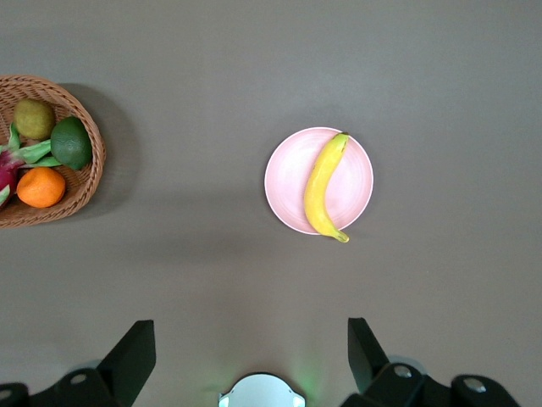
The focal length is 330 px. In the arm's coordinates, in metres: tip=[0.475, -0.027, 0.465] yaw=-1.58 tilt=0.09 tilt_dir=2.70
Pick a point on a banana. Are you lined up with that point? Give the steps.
Banana: at (322, 187)
Where the gripper would land: (274, 188)
Error right in the picture ≈ 0.087 m
Error up in the picture ≈ 0.003 m
Picture right, in the arm's axes = (cos(yaw), sin(yaw)) = (cos(-1.58), sin(-1.58)) = (-0.009, -1.000)
Picture up, in the arm's axes = (-sin(yaw), cos(yaw)) = (1.000, -0.009)
Move = error right × picture right + error up × picture up = 0.087 × (-0.009, -1.000) + 0.003 × (1.000, -0.009) = (0.002, -0.087) m
Goal = tip + move = (0.475, -0.027) + (0.002, -0.087) = (0.477, -0.114) m
Distance to move = √(0.002² + (-0.087)²) = 0.087 m
Lined up (within 0.02 m)? 0.087 ≥ 0.02, so no
